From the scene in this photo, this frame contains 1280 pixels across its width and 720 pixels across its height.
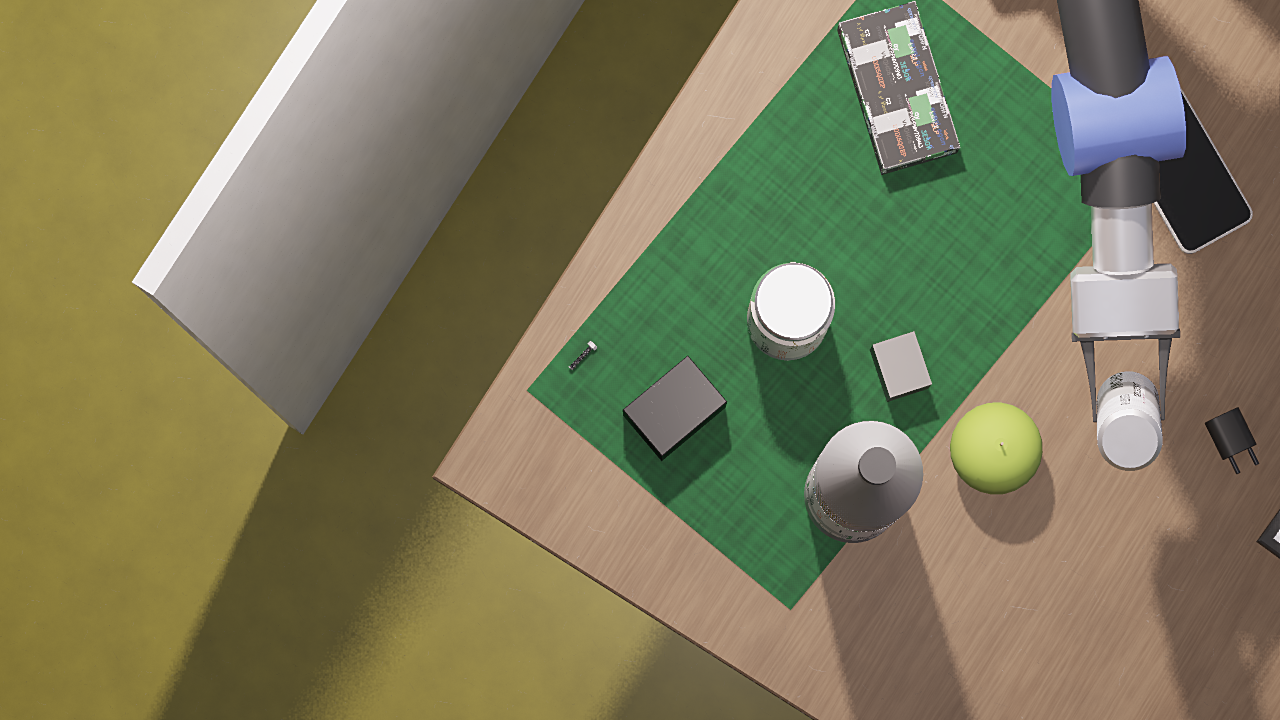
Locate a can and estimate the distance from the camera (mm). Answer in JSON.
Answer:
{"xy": [1129, 421], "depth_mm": 2633}

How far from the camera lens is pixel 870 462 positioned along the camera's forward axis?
2616 mm

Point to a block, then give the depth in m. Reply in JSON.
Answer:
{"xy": [900, 366], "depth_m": 2.900}

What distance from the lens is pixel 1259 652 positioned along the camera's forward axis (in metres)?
2.909

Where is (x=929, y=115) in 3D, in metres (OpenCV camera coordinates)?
(0.264, -0.223, 2.934)

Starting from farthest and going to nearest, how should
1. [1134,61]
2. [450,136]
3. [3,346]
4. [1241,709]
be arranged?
[3,346] > [450,136] > [1241,709] > [1134,61]

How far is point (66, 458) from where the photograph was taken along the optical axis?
373.1 centimetres

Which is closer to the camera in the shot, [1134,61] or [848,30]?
[1134,61]

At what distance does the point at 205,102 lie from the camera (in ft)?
12.403

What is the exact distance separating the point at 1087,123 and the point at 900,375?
0.385 m

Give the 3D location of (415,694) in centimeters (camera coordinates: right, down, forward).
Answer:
(-25.8, 38.5, 369.9)

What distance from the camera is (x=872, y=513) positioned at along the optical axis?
8.768 ft

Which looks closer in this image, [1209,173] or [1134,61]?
[1134,61]

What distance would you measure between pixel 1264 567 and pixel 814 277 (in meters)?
0.500

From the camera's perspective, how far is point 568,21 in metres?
3.774

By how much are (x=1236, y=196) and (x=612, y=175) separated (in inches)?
39.63

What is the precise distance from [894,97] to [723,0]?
0.890 m

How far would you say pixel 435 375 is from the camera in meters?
3.742

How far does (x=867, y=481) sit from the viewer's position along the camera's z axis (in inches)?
103.20
